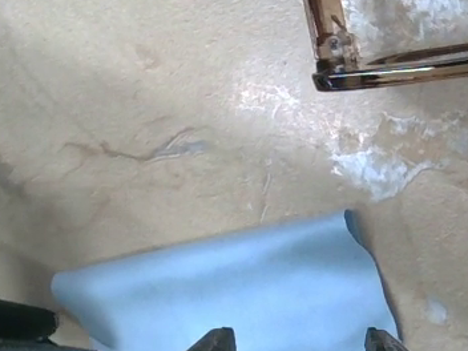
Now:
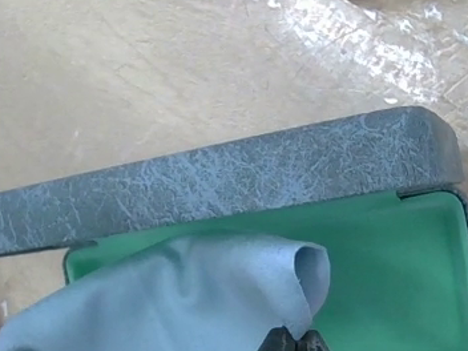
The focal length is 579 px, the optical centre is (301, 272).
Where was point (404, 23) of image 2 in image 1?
out of view
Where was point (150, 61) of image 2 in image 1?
out of view
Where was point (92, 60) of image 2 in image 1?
out of view
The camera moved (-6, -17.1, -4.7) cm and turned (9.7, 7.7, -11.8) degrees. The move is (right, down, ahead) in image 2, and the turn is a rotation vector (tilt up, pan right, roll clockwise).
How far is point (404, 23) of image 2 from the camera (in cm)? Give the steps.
Same point in image 1: out of view, so can't triangulate
Depth ≈ 19.3 cm
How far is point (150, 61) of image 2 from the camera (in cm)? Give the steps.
Same point in image 1: out of view, so can't triangulate
Depth ≈ 22.6 cm
